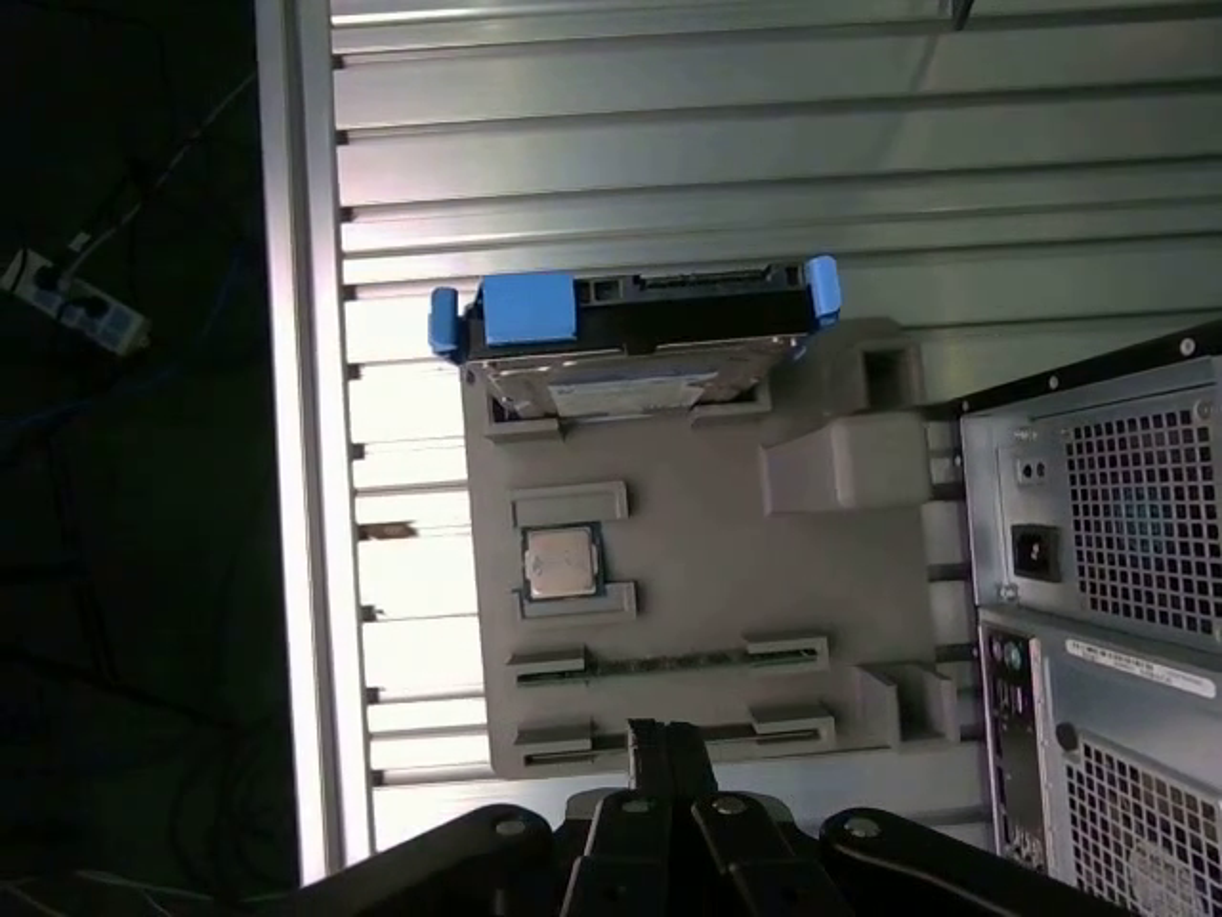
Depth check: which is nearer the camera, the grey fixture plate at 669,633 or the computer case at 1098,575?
The computer case

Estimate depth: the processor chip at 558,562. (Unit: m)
Around 0.355 m

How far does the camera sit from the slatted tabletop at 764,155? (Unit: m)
Around 0.382 m

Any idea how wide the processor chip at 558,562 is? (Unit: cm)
Around 3.5 cm

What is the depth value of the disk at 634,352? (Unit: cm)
Around 22.0 cm

